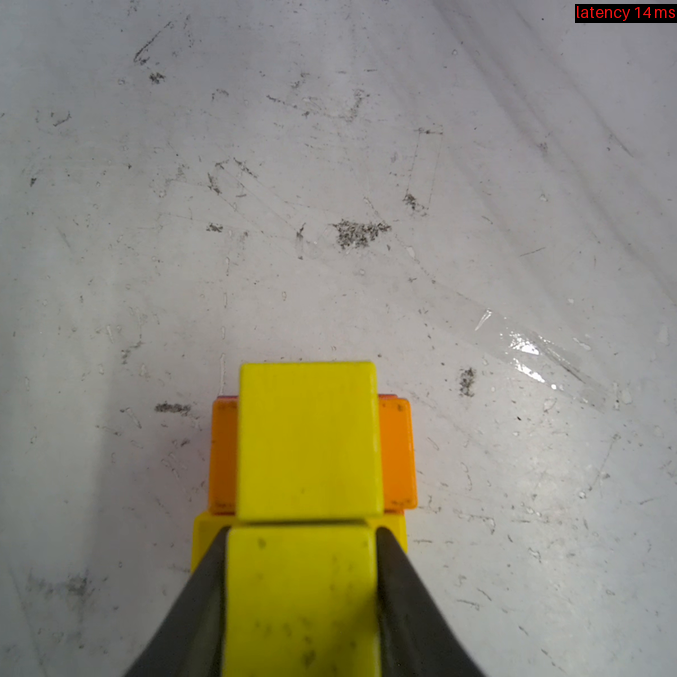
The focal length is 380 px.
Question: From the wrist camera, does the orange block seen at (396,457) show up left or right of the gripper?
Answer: right

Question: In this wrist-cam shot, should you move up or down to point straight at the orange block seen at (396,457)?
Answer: up

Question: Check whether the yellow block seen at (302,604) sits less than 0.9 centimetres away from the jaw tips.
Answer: no

